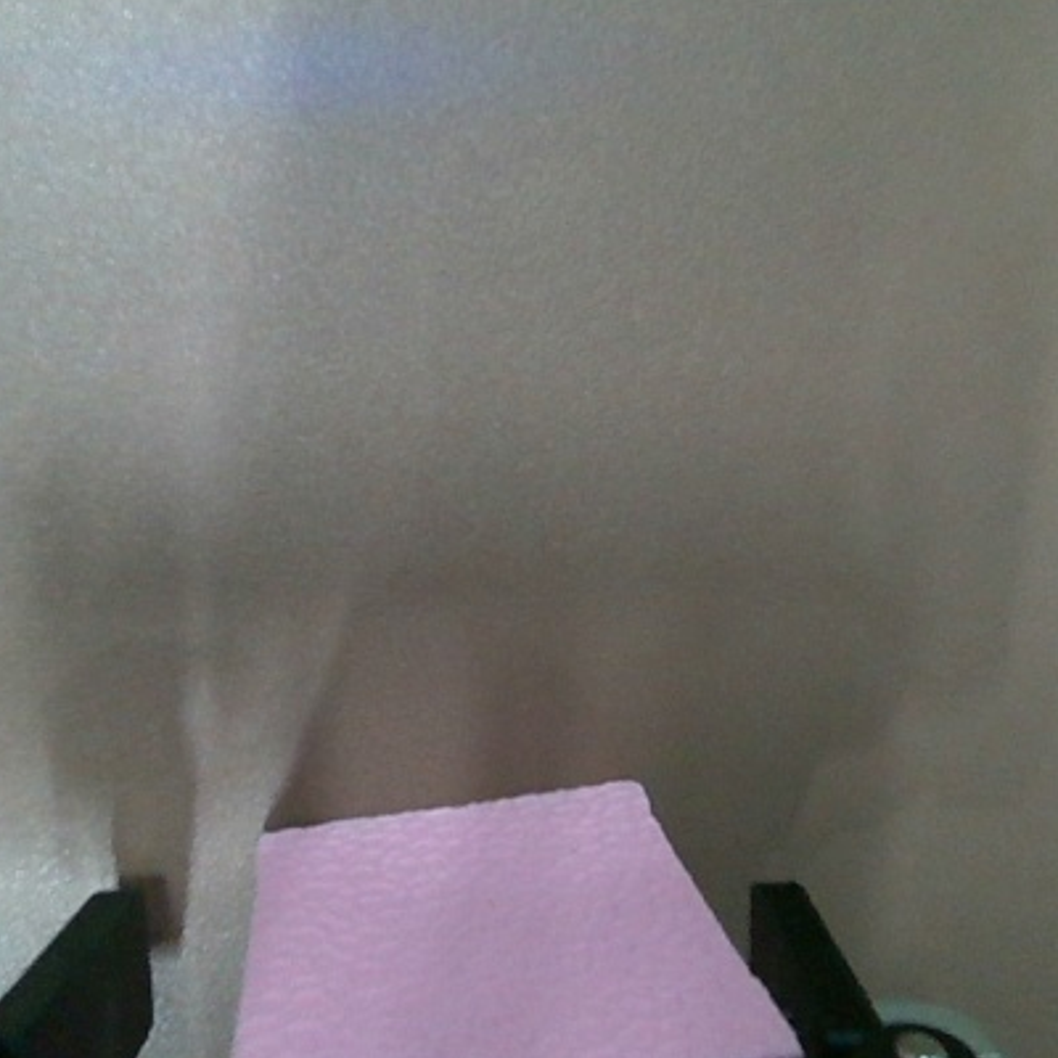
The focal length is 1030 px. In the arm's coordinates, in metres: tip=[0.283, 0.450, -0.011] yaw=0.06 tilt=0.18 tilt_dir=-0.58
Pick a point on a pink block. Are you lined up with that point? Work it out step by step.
Pink block: at (488, 977)
Spot straight below the gripper: (452, 897)
Offset right in the image ≈ 0.000 m
Offset up in the image ≈ 0.020 m (measured parallel to the ground, though from here the point appears below the landing spot)
Image right, in the arm's axes = (cos(yaw), sin(yaw)) = (cos(0.06), sin(0.06)) = (0.998, 0.060)
Image up, in the arm's axes = (-sin(yaw), cos(yaw)) = (-0.060, 0.998)
Move = offset right * image right + offset up * image up = 0.000 * (0.998, 0.060) + 0.020 * (-0.060, 0.998) = (-0.001, 0.020) m
New position = tip + move = (0.283, 0.450) + (-0.001, 0.020) = (0.282, 0.470) m
Distance to move = sqrt((-0.001)^2 + 0.020^2) = 0.02002 m
Lined up (within 0.02 m)? 0.02002 >= 0.02, so no
